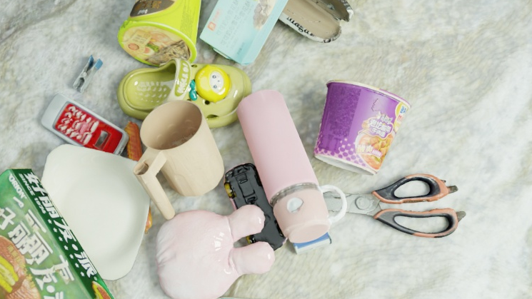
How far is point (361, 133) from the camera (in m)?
0.79
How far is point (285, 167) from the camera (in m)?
0.79
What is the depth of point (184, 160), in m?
0.80
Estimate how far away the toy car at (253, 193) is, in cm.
86.1
